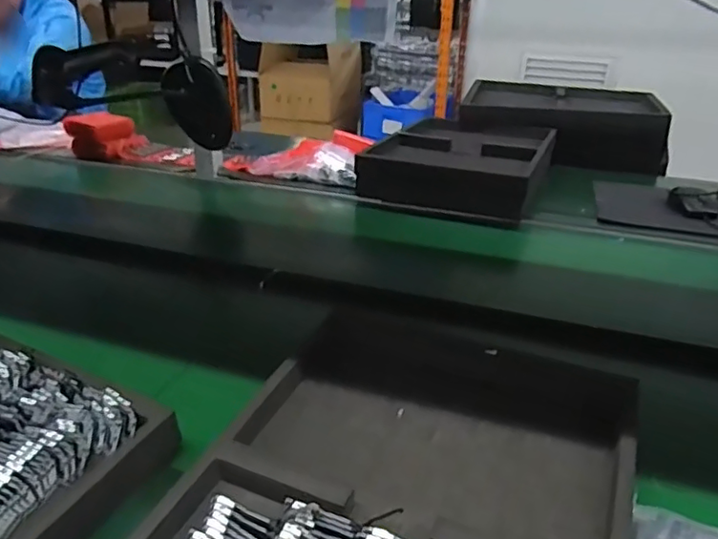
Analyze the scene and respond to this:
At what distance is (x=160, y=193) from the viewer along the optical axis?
1193 millimetres

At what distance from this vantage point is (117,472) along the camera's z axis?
440 millimetres

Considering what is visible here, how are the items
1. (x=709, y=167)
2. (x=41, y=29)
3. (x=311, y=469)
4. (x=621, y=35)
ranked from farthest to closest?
(x=621, y=35) → (x=709, y=167) → (x=41, y=29) → (x=311, y=469)

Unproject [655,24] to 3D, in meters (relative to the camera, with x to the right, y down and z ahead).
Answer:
(1.185, -0.981, 2.344)

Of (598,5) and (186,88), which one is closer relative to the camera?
(186,88)

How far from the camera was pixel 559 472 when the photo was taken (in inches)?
17.69

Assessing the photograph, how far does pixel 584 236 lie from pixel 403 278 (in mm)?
320

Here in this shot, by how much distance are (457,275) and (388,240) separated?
0.458 feet

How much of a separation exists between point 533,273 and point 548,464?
0.560 meters

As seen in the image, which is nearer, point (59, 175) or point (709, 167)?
point (59, 175)

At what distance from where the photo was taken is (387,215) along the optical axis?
1.043 metres

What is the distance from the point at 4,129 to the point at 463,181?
1.105 meters

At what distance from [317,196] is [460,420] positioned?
28.34 inches

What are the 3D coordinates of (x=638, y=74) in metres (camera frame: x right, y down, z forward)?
(1.179, -0.822, 2.473)

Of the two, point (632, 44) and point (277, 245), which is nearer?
point (277, 245)

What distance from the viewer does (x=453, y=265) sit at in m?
1.037

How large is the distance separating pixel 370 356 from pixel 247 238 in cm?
58.2

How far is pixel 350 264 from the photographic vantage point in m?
1.114

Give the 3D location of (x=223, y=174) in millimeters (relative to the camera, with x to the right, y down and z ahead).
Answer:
(-268, -189, 1155)

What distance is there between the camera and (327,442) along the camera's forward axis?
478mm

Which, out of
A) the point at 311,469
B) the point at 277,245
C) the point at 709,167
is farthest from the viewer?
the point at 709,167

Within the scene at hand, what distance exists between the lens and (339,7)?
932mm

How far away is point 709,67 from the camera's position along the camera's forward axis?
86.75 inches
